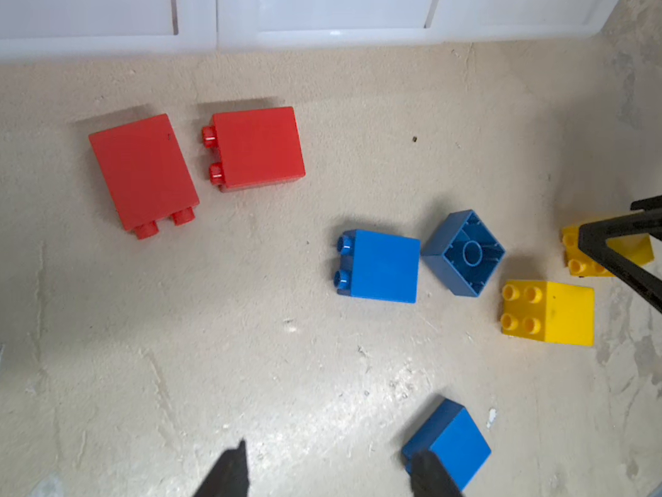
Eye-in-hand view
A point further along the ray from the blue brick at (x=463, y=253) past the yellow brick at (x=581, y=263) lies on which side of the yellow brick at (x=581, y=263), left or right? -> Right
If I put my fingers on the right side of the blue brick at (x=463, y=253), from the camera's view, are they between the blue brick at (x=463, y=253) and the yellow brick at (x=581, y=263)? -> Yes
